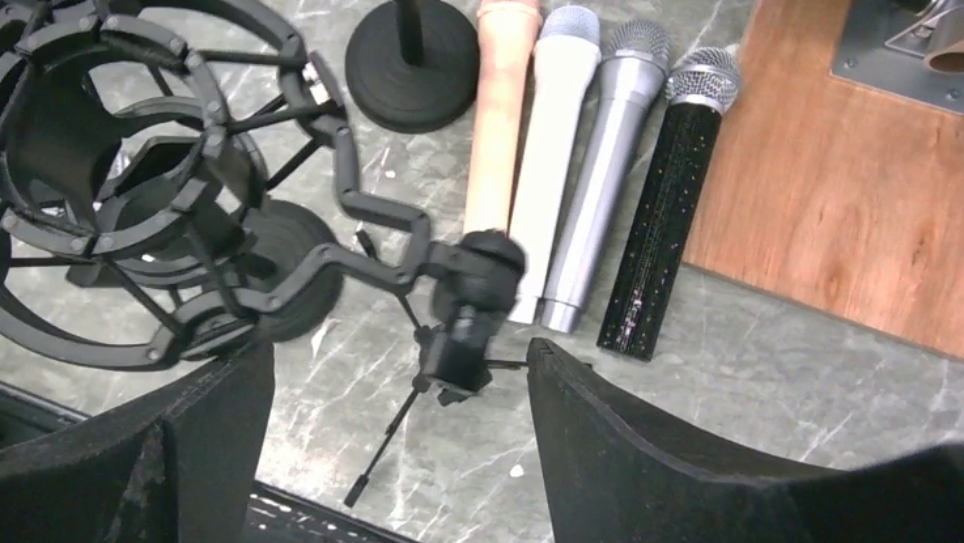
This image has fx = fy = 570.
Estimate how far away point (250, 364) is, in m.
0.129
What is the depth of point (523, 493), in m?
0.416
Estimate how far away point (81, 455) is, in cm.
7.1
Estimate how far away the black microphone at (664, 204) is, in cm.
40.0
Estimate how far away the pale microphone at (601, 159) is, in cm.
40.8
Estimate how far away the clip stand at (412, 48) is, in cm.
45.2
